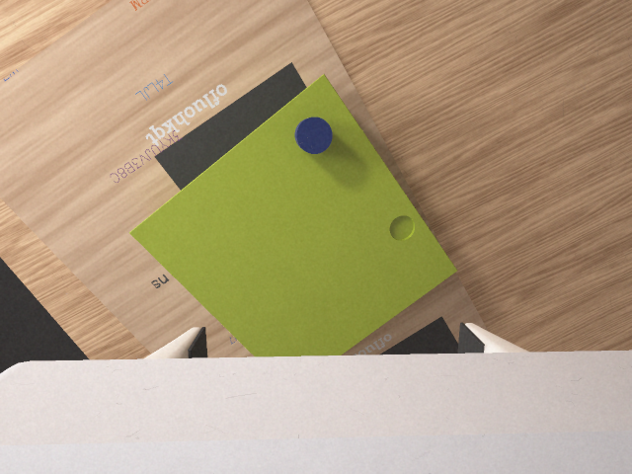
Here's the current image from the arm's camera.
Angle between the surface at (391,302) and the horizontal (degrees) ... 0
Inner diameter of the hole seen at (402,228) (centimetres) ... 2.1
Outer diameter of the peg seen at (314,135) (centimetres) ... 2.4
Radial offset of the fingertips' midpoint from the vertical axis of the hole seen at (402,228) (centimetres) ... 7.8
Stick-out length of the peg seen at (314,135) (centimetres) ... 2.2
